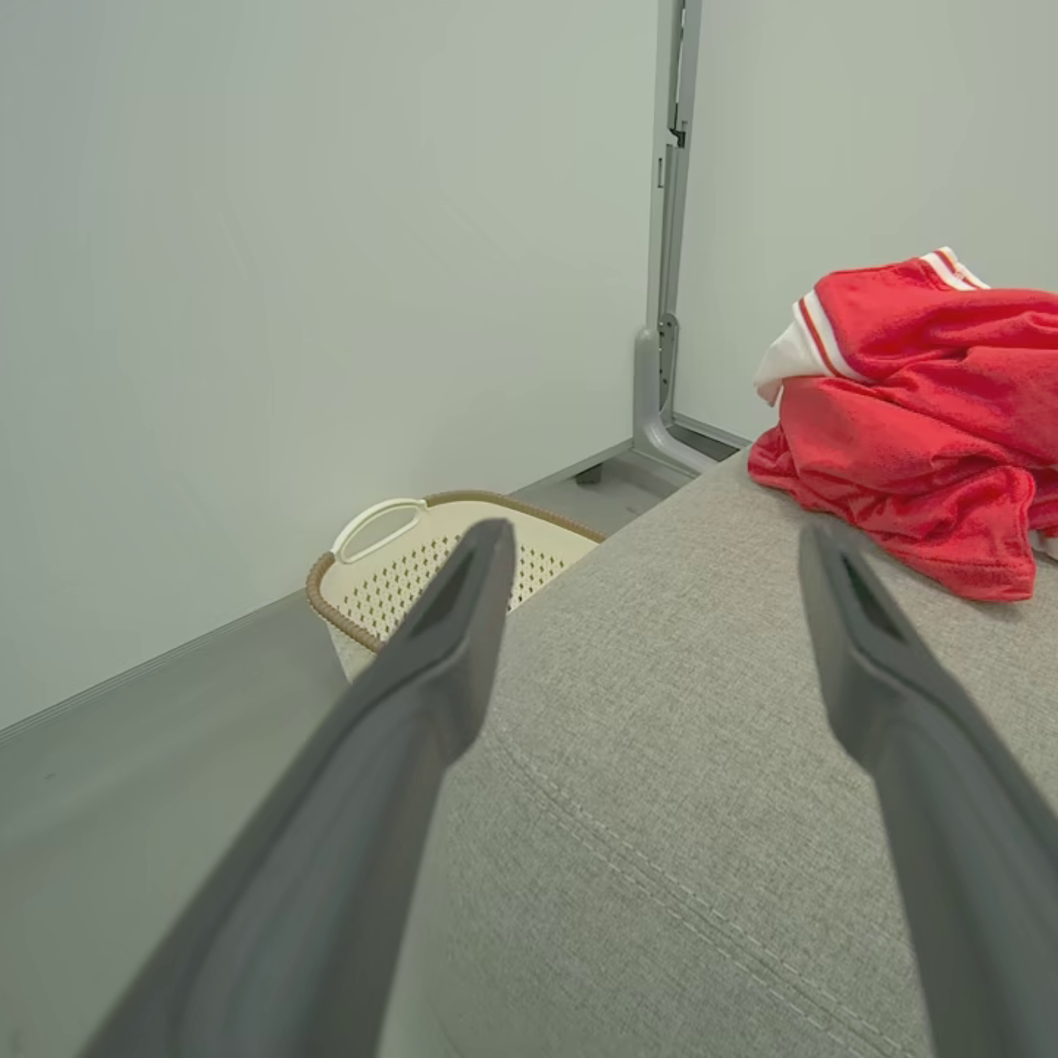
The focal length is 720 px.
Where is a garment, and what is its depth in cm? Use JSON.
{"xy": [997, 431], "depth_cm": 31.3}
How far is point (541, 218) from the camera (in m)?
0.80
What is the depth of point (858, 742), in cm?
8.2
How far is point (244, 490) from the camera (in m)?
0.66
